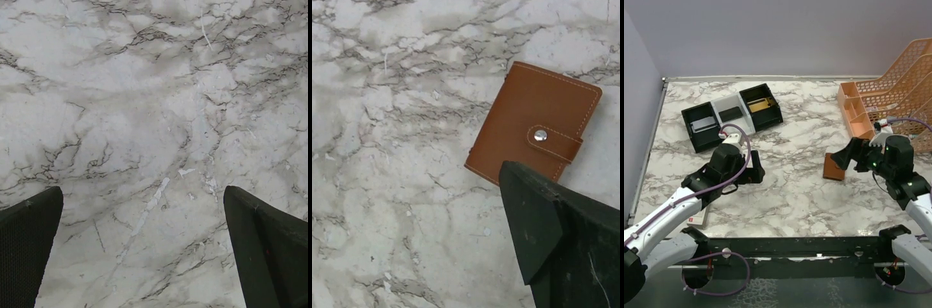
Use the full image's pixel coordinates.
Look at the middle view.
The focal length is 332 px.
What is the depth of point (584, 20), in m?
0.279
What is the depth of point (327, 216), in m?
0.390
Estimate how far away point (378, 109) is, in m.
0.377
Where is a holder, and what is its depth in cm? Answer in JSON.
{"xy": [535, 123], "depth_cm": 26.8}
